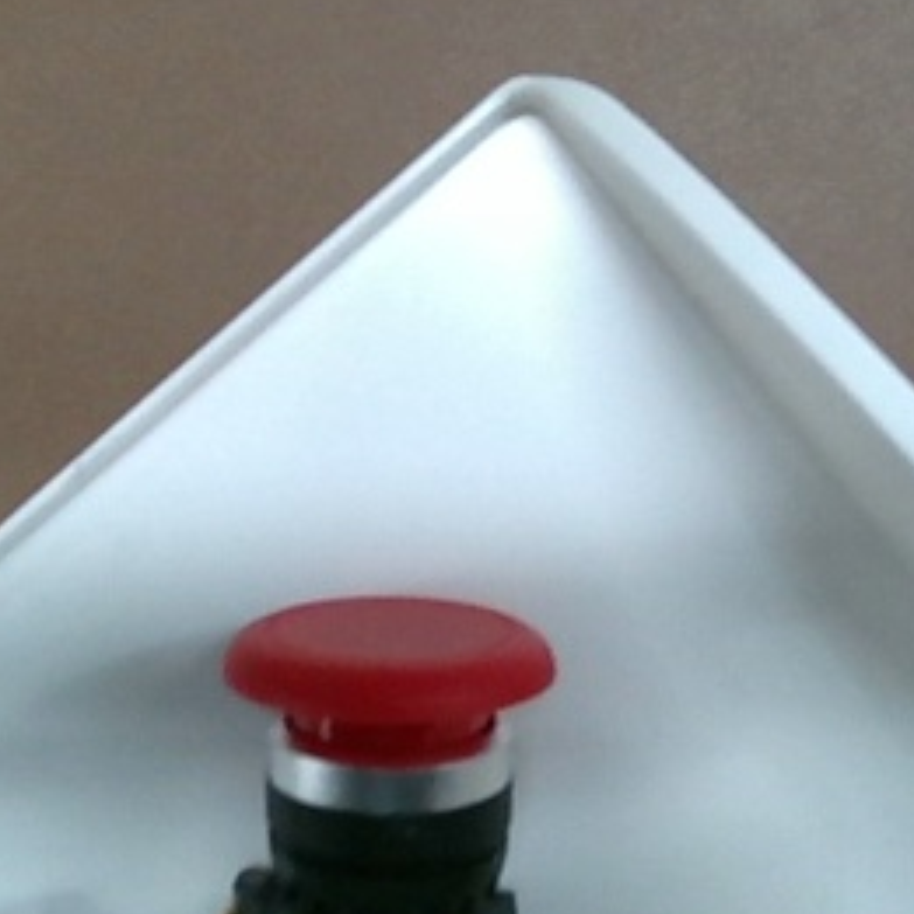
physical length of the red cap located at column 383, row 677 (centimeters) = 4
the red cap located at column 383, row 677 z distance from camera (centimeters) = 16
